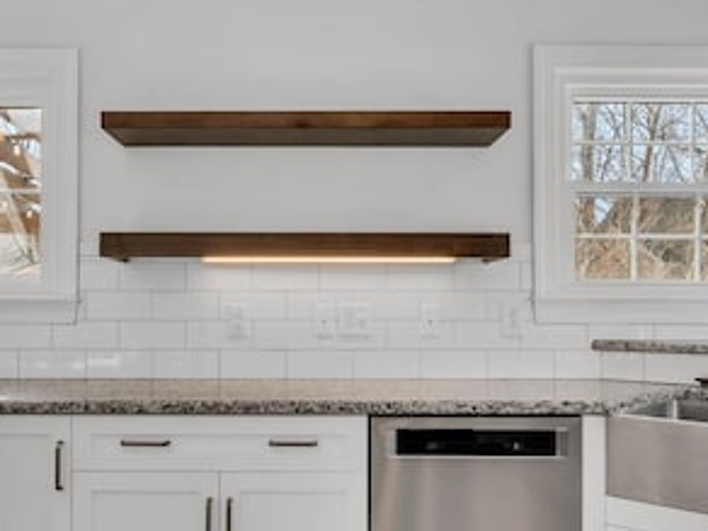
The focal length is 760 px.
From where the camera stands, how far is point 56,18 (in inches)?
113

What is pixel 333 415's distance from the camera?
218 cm

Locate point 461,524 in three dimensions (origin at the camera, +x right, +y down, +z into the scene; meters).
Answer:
(0.31, 0.75, 2.16)

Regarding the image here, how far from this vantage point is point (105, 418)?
2.15 metres

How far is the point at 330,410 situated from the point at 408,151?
1.13 m

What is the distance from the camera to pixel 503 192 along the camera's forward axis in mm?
2906

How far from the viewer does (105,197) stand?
9.28ft

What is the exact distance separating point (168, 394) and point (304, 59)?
135cm

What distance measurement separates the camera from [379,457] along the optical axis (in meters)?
2.17

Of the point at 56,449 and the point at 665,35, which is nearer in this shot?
the point at 56,449

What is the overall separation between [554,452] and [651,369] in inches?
30.6

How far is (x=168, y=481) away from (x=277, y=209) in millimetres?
1114

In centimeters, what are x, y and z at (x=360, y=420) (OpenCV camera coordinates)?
(1, 45, 218)

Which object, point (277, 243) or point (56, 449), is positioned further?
point (277, 243)

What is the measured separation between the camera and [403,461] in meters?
2.17

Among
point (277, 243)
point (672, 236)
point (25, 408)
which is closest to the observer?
point (25, 408)

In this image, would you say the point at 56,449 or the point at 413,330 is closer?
the point at 56,449

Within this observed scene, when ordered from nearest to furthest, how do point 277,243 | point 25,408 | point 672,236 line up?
point 25,408 → point 277,243 → point 672,236

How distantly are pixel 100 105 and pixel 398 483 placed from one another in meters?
1.77

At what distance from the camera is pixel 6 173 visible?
9.55 feet

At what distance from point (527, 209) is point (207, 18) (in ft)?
4.57

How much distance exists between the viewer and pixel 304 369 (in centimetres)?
283

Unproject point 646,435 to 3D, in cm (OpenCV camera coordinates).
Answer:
(80, 47, 212)
